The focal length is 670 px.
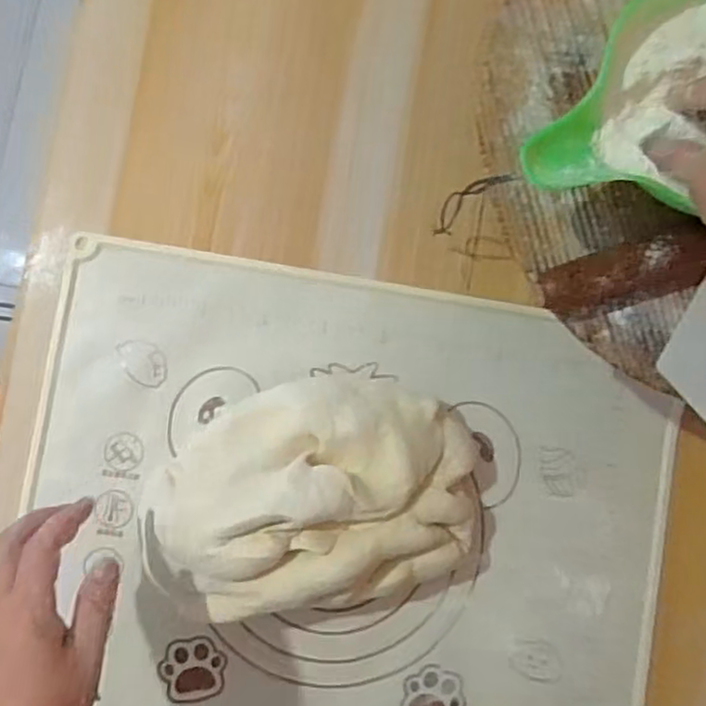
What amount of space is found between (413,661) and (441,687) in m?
0.030

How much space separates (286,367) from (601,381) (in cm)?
25.7

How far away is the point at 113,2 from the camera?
21.37 inches

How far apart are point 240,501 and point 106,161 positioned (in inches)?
11.80

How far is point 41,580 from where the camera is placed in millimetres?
362

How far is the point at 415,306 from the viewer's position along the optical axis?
53.8 cm

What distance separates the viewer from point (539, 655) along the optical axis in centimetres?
52.8

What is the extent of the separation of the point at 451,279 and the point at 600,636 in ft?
1.024

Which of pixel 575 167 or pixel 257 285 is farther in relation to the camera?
pixel 257 285

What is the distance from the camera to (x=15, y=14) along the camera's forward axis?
42.05 inches

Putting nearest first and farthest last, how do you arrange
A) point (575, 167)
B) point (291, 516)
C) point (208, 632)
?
point (575, 167) → point (291, 516) → point (208, 632)

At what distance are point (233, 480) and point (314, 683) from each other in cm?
19.2

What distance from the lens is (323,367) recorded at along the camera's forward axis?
0.531 metres

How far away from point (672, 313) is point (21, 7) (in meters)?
1.117

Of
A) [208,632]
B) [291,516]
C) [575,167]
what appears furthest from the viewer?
[208,632]

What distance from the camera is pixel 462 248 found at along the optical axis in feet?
1.800

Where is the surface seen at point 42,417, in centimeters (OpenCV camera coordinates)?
(-24.1, 5.0, 51.5)

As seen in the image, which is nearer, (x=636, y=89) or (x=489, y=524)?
(x=636, y=89)

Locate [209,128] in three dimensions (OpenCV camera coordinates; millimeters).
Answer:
(-116, -183, 540)

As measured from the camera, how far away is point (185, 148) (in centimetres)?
54.0

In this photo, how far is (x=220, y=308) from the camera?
526mm

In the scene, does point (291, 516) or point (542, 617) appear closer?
point (291, 516)

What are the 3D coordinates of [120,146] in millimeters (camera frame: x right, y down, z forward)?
(-188, -167, 539)
